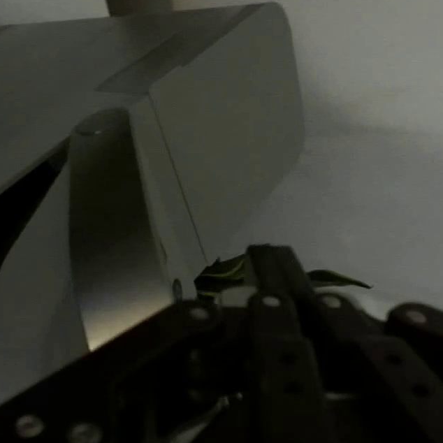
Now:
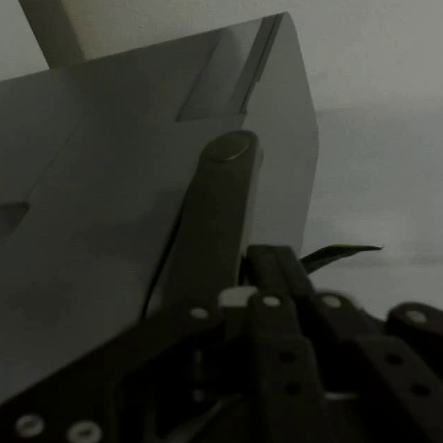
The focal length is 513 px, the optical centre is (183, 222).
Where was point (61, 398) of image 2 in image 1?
on the gripper
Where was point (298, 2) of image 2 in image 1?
[387, 1]
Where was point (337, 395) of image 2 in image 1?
on the gripper
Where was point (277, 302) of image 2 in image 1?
on the gripper
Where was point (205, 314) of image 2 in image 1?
on the gripper
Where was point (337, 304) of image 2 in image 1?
on the gripper
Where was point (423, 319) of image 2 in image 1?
on the gripper
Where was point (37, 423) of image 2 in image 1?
on the gripper
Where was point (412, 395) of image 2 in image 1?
on the gripper
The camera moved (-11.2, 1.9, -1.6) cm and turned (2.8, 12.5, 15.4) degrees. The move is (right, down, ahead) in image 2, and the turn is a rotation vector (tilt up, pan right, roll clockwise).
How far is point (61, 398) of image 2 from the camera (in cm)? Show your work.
In image 1: it moves with the camera, so can't triangulate
Depth ≈ 9.1 cm
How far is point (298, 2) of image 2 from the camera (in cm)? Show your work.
In image 1: (387, 1)
Lens distortion: small
With the camera's turn undone = (387, 1) rotated by (-2.8, -12.5, -15.4) degrees = (207, 11)
Parallax in x = 207 − 298 = -91 px
Pixels from centre = 207 − 183 = 24 px
Depth = (focal length × move right − pixels from centre × move ahead) / parallax = (513 × (-11.2) − 24 × (-1.6)) / (-91) = (-5745.6 − (-38.4)) / (-91) = -5707.2 / (-91) = 62.7 cm
